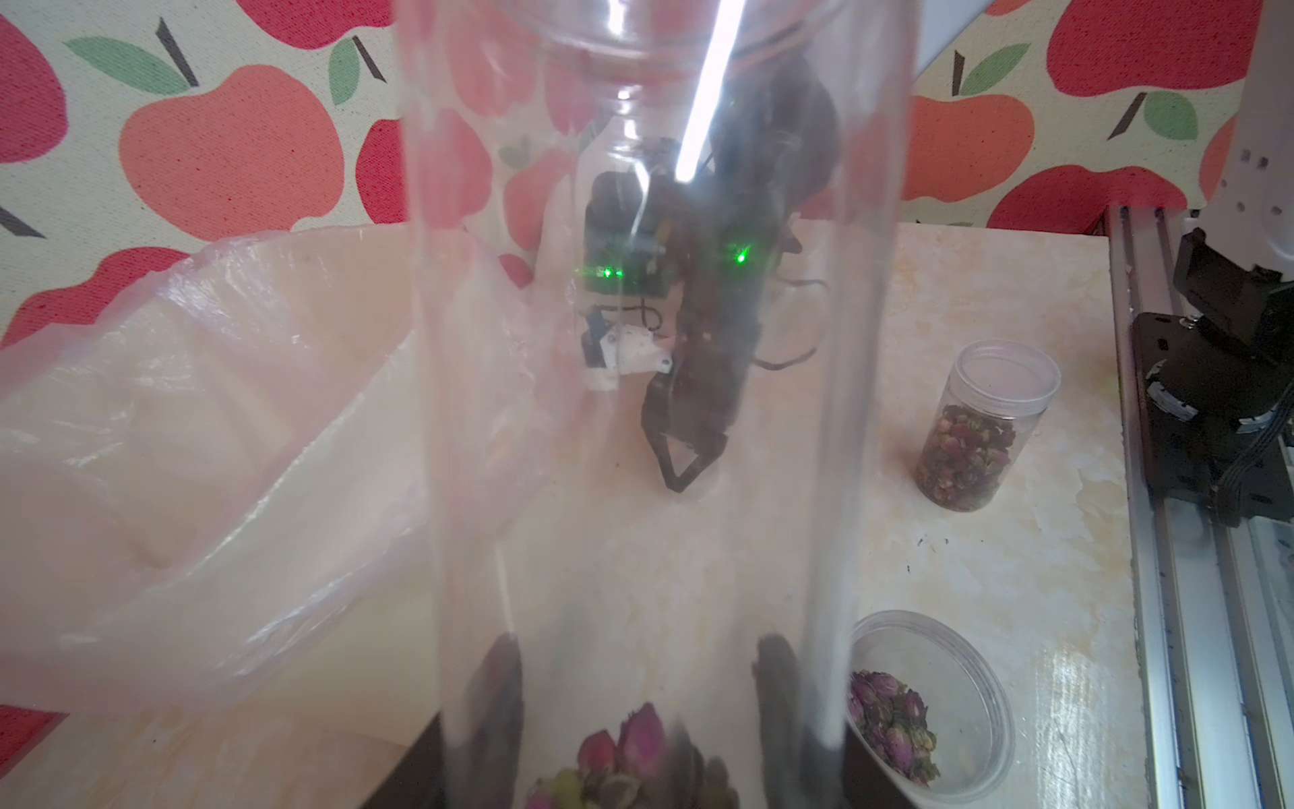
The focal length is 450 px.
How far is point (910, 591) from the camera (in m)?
0.324
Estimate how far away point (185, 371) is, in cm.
25.4
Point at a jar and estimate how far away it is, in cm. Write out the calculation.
Pixel: (1004, 380)
Opposite edges: (934, 501), (1024, 344)
Span in the image = sqrt((1024 - 934)^2 + (501 - 344)^2) = 181 px
Physical span ≈ 12.5 cm
Distance from the camera = focal length * physical span / span in the image = 450 * 12.5 / 181 = 31.1 cm
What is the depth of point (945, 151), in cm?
59.9
